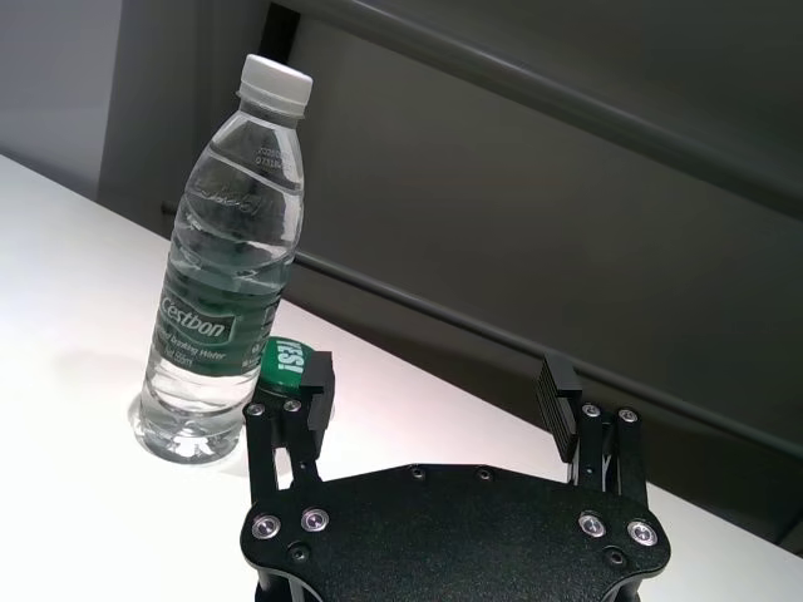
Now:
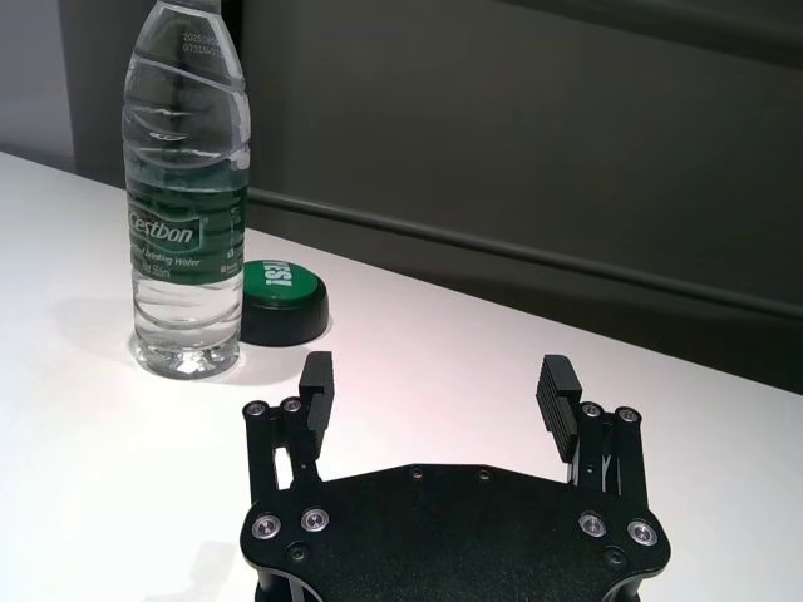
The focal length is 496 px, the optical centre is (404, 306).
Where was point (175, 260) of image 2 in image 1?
[200, 351]
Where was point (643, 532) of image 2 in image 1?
on the gripper
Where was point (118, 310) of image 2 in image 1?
[126, 370]
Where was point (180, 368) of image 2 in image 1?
[177, 450]
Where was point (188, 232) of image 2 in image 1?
[220, 327]
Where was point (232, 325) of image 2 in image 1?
[241, 413]
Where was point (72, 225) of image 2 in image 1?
[96, 257]
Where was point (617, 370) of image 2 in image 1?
hidden
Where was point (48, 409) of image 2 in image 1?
[32, 482]
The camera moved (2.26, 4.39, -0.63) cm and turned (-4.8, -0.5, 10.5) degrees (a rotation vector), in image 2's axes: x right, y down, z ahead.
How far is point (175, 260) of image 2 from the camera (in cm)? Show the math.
Same point in image 1: (200, 351)
Lens distortion: small
Without the rotation = (200, 351) rotated by (4.8, 0.5, -10.5) degrees = (214, 345)
Parallax in y = 345 - 260 = 85 px
Pixels from centre = 345 - 306 = 39 px
Depth = (focal length * move down - pixels from centre * move ahead) / parallax = (496 * 4.39 - 39 * (-0.63)) / 85 = (2177.44 - (-24.57)) / 85 = 2202.01 / 85 = 25.9 cm
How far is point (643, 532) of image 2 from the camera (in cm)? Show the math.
Same point in image 1: it moves with the camera, so can't triangulate
Depth by eye ≈ 10.3 cm
